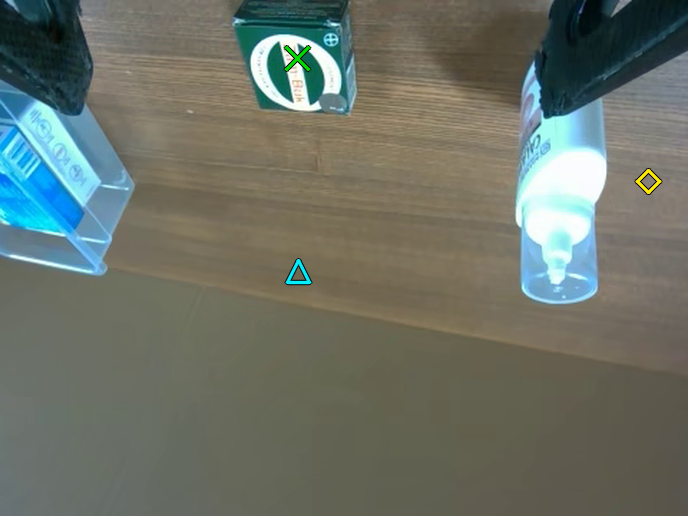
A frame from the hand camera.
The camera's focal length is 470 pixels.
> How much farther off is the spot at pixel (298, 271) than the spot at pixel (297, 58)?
The spot at pixel (298, 271) is 11.5 in farther back.
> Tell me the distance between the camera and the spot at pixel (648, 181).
I'd estimate 12.9 in.
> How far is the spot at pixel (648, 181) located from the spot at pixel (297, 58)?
Around 9.8 in.
